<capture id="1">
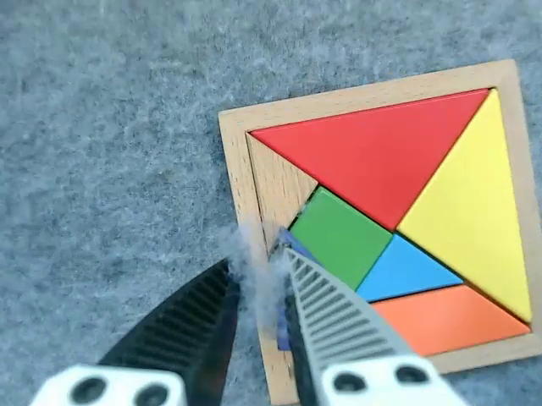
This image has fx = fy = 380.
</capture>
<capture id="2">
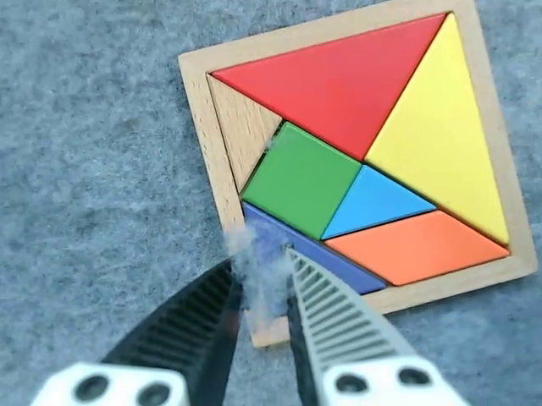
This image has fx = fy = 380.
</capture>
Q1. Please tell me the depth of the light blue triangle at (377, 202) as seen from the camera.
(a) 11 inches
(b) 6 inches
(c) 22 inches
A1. b

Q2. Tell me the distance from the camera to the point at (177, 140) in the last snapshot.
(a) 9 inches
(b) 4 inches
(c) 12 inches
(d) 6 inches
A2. d

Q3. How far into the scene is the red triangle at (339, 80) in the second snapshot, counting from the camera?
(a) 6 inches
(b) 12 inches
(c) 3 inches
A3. a

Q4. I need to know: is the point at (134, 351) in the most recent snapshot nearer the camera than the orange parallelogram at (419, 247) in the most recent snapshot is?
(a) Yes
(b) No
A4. a

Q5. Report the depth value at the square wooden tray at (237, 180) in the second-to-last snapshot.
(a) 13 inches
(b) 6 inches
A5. b

